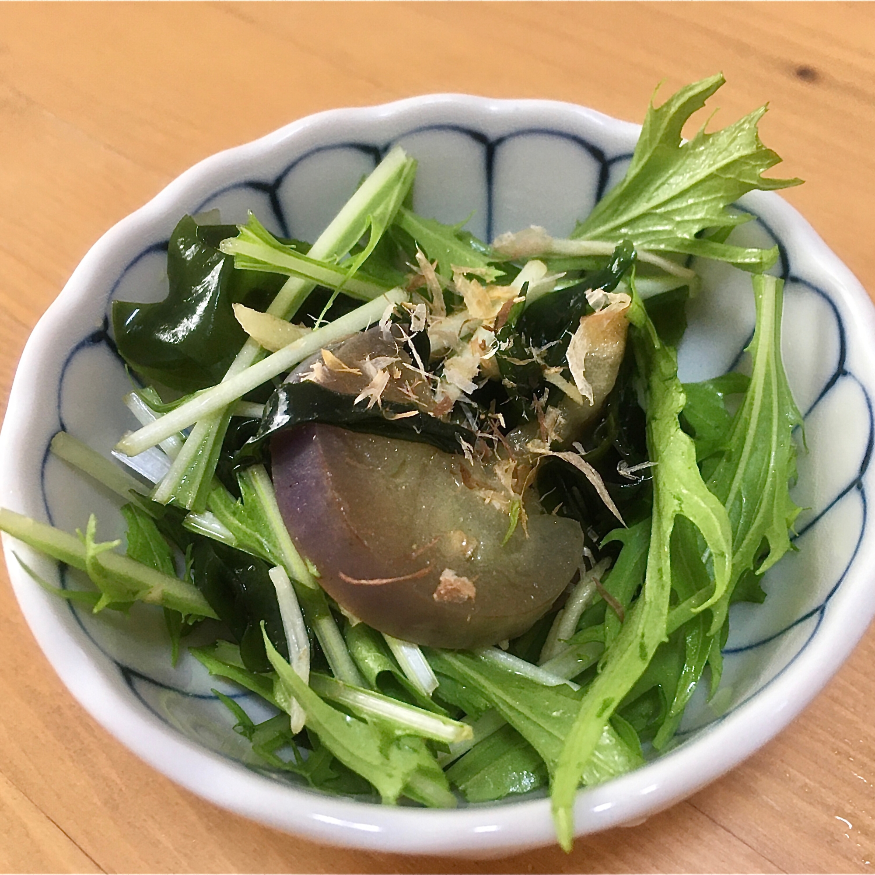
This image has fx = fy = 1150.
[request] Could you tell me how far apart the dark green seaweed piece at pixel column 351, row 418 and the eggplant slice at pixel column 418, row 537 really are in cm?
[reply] 1.8
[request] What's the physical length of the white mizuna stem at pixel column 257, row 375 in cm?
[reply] 4.5
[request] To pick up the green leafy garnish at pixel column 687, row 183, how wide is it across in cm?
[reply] 2.6
